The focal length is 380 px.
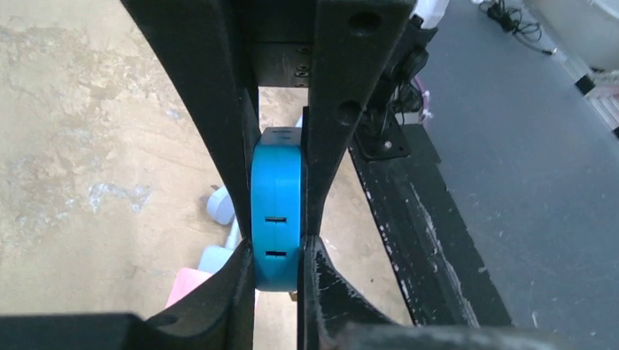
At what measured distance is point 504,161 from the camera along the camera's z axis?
0.541m

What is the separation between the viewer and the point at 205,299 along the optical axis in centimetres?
8.5

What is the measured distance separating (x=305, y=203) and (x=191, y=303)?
5.7 centimetres

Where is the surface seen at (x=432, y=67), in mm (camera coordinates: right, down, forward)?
(199, -173, 618)

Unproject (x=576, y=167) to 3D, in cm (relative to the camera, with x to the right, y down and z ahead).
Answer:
(40.8, -1.1, 57.9)

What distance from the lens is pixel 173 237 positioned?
1.185 feet

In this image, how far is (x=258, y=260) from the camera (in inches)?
5.11

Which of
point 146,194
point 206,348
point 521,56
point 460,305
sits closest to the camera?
point 206,348

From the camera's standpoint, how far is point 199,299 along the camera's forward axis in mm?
85

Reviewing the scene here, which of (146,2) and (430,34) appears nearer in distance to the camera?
(146,2)

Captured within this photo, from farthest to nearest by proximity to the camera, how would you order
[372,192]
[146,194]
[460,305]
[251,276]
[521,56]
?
[521,56], [372,192], [460,305], [146,194], [251,276]

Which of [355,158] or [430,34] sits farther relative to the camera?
[355,158]

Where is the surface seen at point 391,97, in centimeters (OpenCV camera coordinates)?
(10.3, -9.6, 47.8)

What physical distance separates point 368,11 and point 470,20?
0.768 m

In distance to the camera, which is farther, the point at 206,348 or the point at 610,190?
the point at 610,190

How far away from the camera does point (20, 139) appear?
0.371 metres

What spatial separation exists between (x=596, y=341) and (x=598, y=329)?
0.65 inches

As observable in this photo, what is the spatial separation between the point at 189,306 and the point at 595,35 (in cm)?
121.5

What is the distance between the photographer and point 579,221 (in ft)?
1.691

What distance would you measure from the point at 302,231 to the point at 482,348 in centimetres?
10.2

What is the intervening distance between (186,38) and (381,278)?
0.358m

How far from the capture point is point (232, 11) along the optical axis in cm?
8.8

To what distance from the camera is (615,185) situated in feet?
1.908
